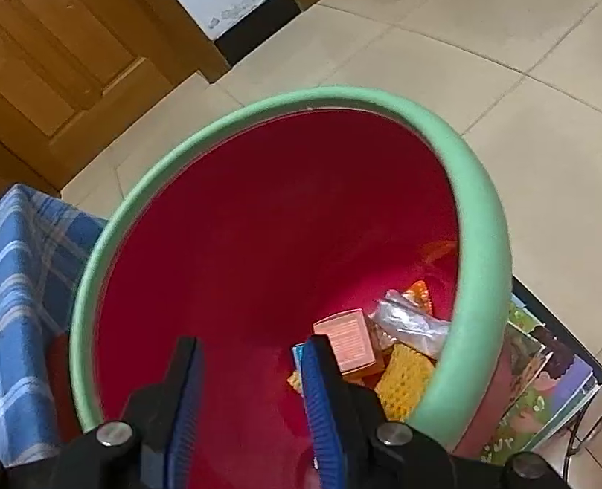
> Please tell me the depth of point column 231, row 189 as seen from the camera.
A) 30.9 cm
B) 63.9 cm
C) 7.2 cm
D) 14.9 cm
A
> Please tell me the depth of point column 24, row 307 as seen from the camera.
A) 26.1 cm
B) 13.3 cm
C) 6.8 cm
A
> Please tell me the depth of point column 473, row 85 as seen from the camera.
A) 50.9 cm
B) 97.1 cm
B
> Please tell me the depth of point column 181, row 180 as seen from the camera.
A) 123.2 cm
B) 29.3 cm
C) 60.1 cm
B
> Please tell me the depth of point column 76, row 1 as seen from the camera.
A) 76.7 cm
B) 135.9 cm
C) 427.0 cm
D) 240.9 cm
B
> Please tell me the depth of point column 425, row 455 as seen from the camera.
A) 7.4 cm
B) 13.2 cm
A
